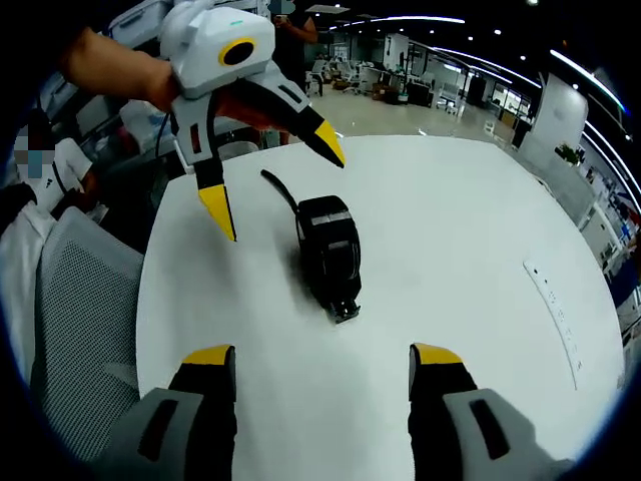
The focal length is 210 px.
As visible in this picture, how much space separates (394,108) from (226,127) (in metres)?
3.856

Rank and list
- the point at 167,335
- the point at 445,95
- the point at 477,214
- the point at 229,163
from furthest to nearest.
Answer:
1. the point at 445,95
2. the point at 229,163
3. the point at 477,214
4. the point at 167,335

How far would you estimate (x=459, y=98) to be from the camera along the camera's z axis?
11.975ft

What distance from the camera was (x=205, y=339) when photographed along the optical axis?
17.9cm

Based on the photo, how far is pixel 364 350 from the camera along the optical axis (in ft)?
0.594

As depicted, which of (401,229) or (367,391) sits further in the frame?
(401,229)

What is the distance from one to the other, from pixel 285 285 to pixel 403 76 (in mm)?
5246

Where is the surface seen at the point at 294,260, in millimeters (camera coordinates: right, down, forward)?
(-36, 14, 244)

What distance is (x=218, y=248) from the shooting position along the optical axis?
25.2cm

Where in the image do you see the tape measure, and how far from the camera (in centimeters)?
(331, 252), 16.5 centimeters

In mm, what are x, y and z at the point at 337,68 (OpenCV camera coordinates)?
(280, -4435, 3863)

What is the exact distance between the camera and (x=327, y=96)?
144.23 inches

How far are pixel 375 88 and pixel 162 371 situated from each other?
5121 mm

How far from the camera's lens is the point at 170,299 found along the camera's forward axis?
0.202 metres

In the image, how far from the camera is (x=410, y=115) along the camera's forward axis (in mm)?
3145

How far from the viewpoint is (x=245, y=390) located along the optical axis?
15.2 centimetres

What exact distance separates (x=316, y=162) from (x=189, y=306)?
32.3 centimetres

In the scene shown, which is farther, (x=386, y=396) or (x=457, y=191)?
(x=457, y=191)
